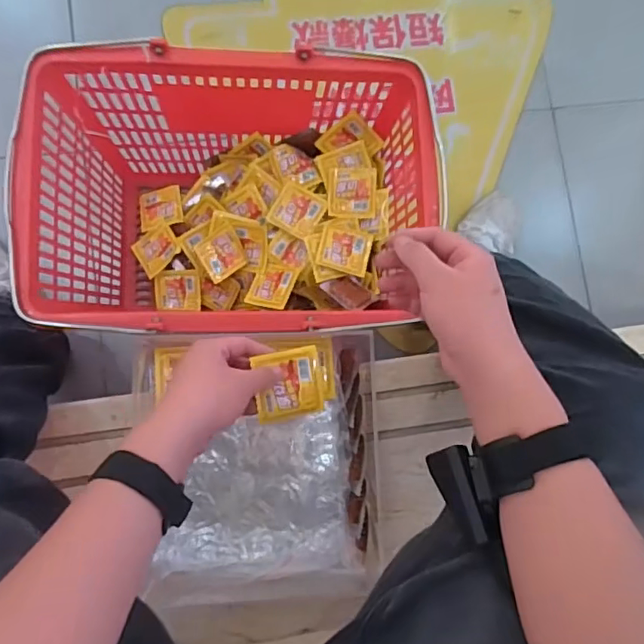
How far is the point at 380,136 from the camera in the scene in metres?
0.74

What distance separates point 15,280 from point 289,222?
356 mm

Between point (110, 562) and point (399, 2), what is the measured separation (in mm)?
973

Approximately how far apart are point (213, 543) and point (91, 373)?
0.37m

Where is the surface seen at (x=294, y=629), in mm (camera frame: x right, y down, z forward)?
(-33, 363, 631)

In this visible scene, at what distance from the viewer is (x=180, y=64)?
63.2 centimetres

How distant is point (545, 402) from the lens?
1.163ft

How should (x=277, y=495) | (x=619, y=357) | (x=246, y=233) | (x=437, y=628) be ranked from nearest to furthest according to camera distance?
(x=437, y=628) < (x=619, y=357) < (x=277, y=495) < (x=246, y=233)

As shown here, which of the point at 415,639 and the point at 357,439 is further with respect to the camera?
the point at 357,439

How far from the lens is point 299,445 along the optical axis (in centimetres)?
60.4

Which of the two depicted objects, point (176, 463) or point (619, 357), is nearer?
point (176, 463)

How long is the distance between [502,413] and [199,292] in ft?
1.87

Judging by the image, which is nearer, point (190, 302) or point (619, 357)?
point (619, 357)

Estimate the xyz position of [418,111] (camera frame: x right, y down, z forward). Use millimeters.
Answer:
(115, -253, 641)

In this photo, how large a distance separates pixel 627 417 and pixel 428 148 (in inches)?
15.16

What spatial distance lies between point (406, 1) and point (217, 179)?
0.48 m

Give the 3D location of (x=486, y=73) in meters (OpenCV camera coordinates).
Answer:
(0.288, -0.437, 0.938)

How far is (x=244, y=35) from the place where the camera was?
3.031 feet

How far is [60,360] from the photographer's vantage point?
27.73 inches

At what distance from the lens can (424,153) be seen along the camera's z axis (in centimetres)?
63.8

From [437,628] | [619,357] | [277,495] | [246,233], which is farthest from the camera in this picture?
[246,233]

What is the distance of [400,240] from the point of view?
42.4 cm

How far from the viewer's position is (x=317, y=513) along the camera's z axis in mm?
595
